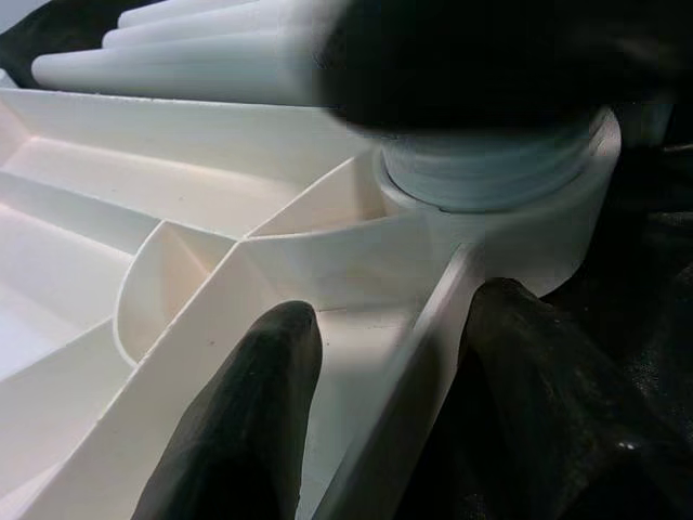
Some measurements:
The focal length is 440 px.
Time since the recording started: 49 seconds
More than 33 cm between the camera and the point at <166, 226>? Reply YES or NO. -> NO
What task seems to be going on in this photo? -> A white cylindrical part is being fitted into a round socket on a white ribbed plastic piece.
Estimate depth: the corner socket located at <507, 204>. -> ~9.2 cm
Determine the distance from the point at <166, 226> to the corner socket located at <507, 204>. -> ~10.9 cm
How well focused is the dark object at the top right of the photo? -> It is blurry, with soft edges.
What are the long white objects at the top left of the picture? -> White tubes or poles
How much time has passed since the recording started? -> 49 seconds have passed since the recording started.
